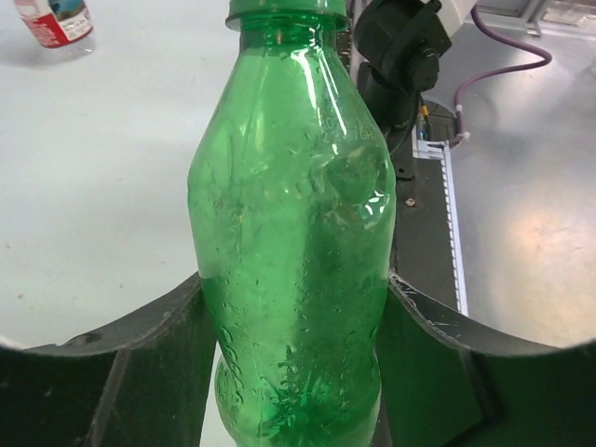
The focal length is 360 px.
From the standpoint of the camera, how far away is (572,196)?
1.413 feet

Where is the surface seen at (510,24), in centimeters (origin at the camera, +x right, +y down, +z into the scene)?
(35.4, -34.1, 60.9)

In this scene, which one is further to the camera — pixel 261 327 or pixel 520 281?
pixel 520 281

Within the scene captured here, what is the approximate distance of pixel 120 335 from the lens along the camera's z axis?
0.077m

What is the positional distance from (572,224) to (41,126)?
626 mm

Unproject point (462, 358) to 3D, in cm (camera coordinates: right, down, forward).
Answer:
(2.9, 2.3, 6.4)

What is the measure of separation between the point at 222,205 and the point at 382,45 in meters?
0.323

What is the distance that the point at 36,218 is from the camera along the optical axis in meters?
0.364

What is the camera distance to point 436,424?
3.03 inches

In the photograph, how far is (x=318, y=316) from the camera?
0.338 feet

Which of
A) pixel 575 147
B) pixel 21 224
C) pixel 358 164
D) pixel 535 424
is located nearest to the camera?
pixel 535 424

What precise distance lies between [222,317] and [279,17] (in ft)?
0.278

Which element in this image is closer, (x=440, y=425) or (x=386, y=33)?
(x=440, y=425)

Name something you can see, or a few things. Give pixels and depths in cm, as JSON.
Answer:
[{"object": "green bottle", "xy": [293, 233], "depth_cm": 9.4}]

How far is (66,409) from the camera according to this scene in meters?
0.054

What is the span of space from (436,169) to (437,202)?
0.049 meters

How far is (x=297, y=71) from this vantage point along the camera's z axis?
0.095m

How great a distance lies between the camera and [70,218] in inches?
14.43
